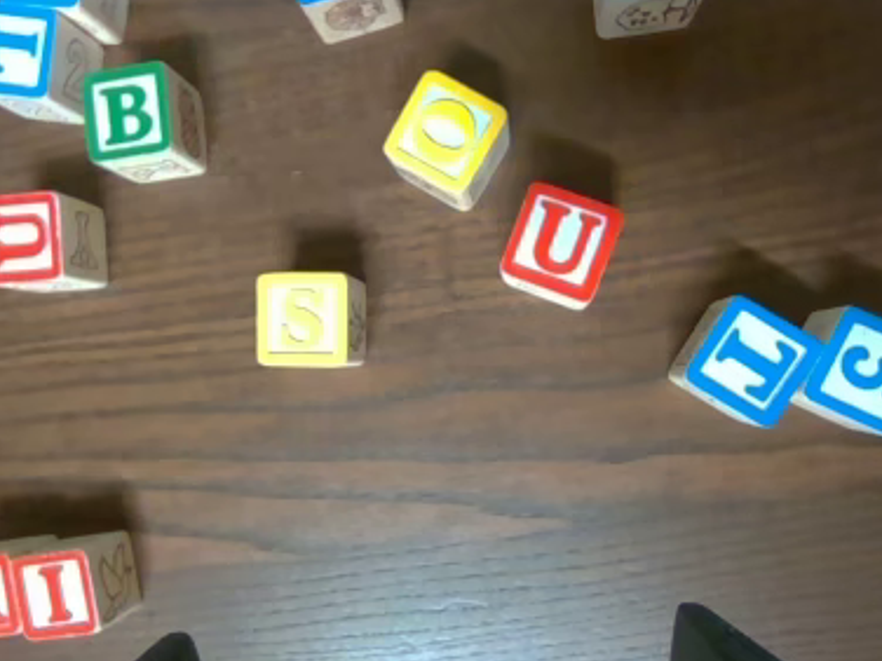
Which way would a fan aimed from the red-framed neighbour cube at (559, 249) at the yellow-faced cube at (310, 303) push the air, right or left as seen by the camera? Answer in JSON.

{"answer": "left"}

Suppose a robot labels objects in order along a horizontal pass, and the red-framed neighbour cube at (559, 249) gets an earlier label than the yellow-faced cube at (310, 303). Did it start at the right or left? Answer in JSON.

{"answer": "right"}

